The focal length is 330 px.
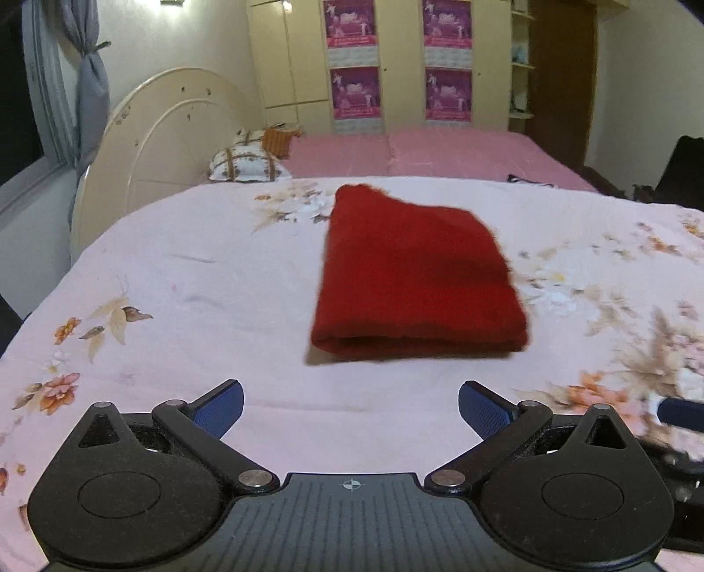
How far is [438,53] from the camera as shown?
6.513ft

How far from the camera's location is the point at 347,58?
6.832 feet

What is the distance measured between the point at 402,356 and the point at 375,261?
0.341 ft

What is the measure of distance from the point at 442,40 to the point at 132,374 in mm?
2852

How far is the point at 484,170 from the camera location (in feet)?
4.250

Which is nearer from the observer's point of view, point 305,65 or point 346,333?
point 346,333

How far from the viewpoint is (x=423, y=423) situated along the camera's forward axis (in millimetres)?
258

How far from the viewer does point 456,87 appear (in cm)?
217.5

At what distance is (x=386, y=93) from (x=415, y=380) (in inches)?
105.47

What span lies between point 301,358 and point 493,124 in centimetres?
288.8

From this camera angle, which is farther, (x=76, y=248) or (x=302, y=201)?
(x=76, y=248)

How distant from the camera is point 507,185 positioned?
615 mm

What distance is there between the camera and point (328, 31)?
6.306ft

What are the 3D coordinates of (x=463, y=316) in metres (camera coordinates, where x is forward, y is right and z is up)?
(0.300, 0.105, -0.011)

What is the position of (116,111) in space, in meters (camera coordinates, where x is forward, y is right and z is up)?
(0.865, -0.922, 0.754)

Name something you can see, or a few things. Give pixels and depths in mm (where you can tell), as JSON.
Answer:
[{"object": "cream round headboard", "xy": [145, 145], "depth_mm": 1077}, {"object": "grey curtain", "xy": [87, 88]}, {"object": "pink bedspread", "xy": [440, 153], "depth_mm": 1490}, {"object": "cream wardrobe", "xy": [396, 61], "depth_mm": 2077}, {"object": "pale pink floral sheet", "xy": [198, 282], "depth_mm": 423}, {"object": "dark red cloth", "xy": [413, 276], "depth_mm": 332}]

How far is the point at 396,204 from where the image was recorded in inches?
18.08

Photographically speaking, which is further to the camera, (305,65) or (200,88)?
(305,65)
